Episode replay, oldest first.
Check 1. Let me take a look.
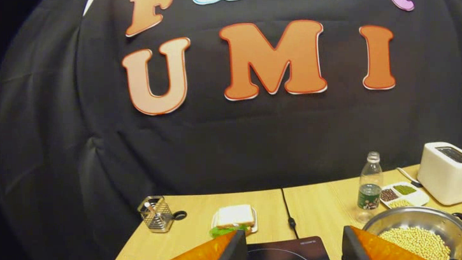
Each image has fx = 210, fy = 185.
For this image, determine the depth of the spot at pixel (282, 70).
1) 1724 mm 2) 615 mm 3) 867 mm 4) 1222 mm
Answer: 2)
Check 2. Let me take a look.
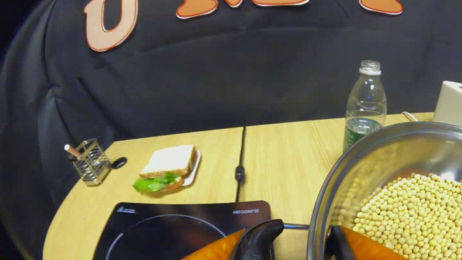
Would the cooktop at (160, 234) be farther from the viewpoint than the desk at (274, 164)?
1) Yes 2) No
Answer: 2)
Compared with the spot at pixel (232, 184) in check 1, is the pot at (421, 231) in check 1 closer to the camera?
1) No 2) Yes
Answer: 2)
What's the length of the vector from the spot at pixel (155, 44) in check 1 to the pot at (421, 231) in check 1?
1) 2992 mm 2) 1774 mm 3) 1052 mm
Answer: 3)
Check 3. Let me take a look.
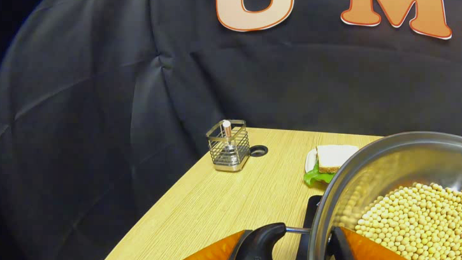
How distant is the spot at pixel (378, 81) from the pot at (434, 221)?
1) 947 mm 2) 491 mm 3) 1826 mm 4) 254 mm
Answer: 2)
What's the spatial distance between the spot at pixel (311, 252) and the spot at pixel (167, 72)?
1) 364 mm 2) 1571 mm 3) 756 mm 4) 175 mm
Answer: 3)
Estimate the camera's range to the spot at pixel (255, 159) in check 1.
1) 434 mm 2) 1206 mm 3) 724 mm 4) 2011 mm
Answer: 3)
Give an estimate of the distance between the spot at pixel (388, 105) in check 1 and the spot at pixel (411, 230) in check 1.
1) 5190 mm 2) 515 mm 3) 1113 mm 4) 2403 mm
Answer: 2)
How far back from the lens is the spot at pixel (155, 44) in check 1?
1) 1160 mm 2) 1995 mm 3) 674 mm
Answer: 3)
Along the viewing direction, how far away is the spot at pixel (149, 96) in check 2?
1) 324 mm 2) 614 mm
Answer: 2)
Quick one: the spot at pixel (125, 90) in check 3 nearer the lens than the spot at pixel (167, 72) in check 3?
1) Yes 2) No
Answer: 1)
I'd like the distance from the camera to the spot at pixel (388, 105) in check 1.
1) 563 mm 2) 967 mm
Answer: 1)
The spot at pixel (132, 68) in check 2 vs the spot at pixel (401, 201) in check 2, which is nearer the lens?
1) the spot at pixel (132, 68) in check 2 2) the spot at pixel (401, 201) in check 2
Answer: 2)
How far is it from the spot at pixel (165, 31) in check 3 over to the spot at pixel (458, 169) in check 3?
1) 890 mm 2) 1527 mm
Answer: 1)
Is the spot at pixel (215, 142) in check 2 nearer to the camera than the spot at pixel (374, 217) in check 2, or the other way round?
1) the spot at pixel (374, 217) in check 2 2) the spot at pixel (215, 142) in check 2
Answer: 1)
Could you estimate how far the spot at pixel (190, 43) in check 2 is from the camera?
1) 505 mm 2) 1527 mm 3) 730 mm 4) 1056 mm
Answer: 1)
